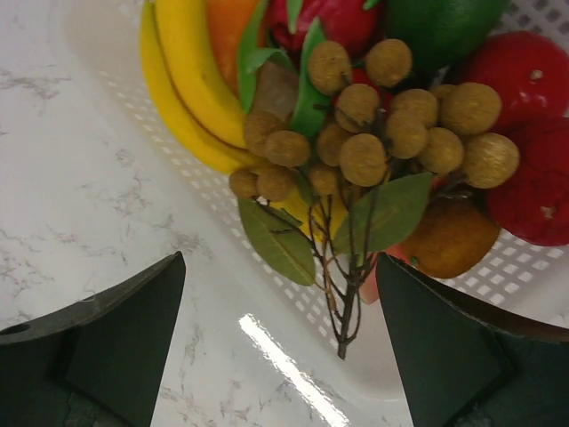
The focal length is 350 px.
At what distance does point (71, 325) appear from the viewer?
77mm

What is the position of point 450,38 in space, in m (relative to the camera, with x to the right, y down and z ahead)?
(0.096, -0.100, 0.196)

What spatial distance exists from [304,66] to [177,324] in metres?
0.259

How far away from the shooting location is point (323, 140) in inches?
7.61

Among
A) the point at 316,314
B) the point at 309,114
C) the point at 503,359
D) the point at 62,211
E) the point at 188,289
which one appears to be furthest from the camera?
the point at 62,211

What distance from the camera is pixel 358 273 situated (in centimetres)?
19.1

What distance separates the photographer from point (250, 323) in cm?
32.0

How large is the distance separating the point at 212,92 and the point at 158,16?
57mm

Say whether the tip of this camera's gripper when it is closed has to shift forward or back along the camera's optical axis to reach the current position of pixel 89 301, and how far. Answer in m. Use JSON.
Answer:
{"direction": "back", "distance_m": 0.054}

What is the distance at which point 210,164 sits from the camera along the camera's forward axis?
0.784ft

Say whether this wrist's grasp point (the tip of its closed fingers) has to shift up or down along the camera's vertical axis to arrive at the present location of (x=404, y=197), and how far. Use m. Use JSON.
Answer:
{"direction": "up", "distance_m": 0.029}

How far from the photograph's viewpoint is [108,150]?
0.342 m

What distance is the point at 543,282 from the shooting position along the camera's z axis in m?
0.194

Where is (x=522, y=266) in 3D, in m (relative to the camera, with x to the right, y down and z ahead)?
(0.147, 0.032, 0.211)

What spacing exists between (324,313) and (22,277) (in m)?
0.328

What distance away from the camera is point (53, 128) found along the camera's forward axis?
35.2 cm

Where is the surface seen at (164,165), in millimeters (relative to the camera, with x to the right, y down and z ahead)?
(-75, -31, 219)

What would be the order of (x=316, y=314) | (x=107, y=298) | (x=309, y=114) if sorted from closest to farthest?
(x=107, y=298), (x=309, y=114), (x=316, y=314)

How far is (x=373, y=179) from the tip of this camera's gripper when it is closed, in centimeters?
5.6

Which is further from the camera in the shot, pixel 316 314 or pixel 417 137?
pixel 316 314

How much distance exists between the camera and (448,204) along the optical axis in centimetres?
21.6

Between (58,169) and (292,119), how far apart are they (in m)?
0.280

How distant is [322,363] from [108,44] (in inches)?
10.12

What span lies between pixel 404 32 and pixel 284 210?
0.129 metres

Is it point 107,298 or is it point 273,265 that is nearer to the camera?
point 107,298

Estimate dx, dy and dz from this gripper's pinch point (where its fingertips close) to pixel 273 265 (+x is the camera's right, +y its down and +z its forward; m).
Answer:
(-0.004, 0.010, 0.063)
